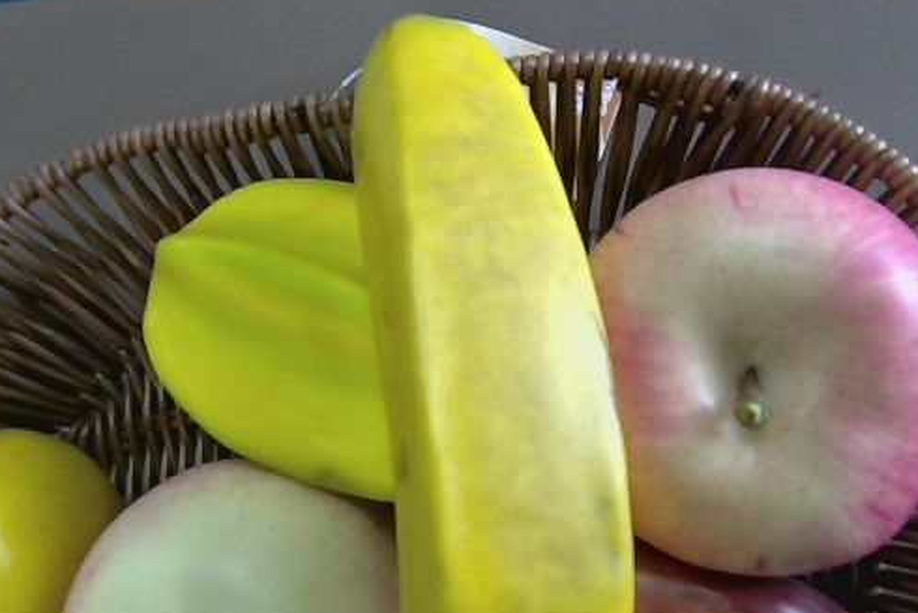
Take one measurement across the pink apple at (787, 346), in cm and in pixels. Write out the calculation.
Real span ≈ 7.6 cm
Edges: (758, 169), (823, 567)
Span in pixels = sqrt((823 - 758)^2 + (567 - 169)^2) = 403 px
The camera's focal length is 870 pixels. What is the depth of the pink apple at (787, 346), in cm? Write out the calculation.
Depth = focal length * real span / span in pixels = 870 * 7.6 / 403 = 16.4 cm
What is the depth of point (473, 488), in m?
0.139
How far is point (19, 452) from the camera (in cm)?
20.5
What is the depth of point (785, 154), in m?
0.203
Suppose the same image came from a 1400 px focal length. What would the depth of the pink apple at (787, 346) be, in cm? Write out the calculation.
Depth = focal length * real span / span in pixels = 1400 * 7.6 / 403 = 26.4 cm
